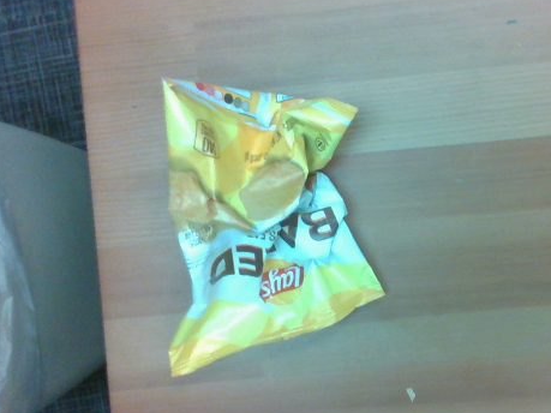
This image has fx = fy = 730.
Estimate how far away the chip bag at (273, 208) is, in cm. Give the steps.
Physical size ~ 13.6 cm
Endpoints: (271, 94), (277, 340)
Size in the image = sqrt((277 - 271)**2 + (340 - 94)**2) = 246 px
Depth = focal length * physical size / size in the image = 730 * 13.6 / 246 = 40.4 cm
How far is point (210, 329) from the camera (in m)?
0.394
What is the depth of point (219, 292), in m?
0.396
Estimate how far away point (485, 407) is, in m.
0.430
